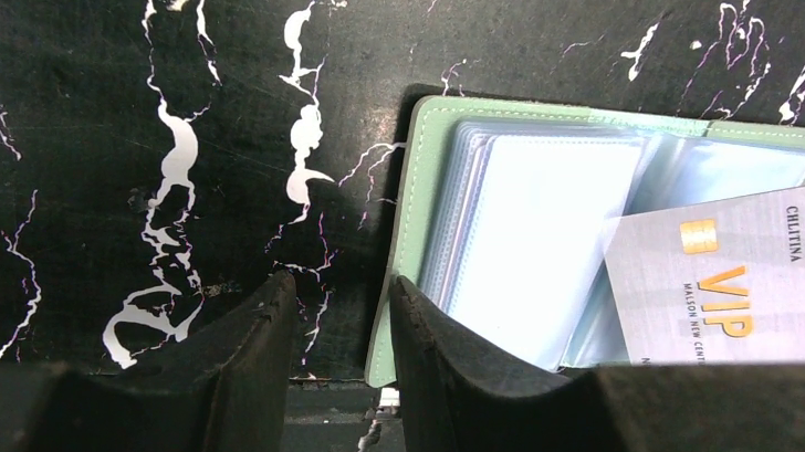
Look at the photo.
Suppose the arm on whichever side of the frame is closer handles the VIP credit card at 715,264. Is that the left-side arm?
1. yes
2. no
2. no
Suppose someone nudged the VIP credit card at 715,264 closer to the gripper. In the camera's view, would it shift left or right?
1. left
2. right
1. left
